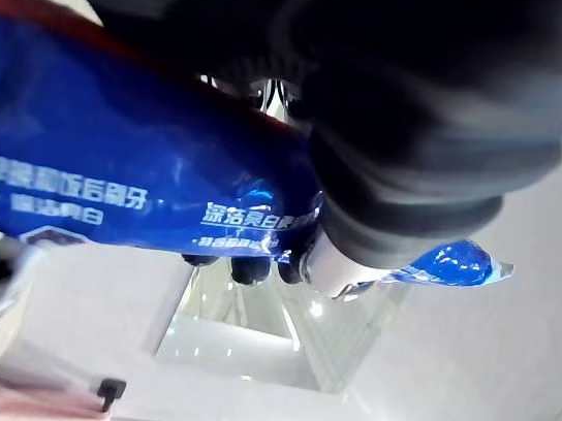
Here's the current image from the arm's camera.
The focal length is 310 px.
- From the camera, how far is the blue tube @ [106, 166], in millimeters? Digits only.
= 84
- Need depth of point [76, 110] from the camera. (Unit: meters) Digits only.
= 0.077
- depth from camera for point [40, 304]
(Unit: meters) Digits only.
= 0.679
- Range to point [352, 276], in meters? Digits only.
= 0.096
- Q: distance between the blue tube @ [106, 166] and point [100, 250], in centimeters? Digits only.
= 69.5
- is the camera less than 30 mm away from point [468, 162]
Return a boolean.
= false
